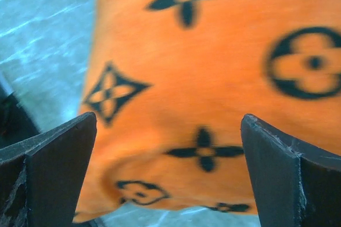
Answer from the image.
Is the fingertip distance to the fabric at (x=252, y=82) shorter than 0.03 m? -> No
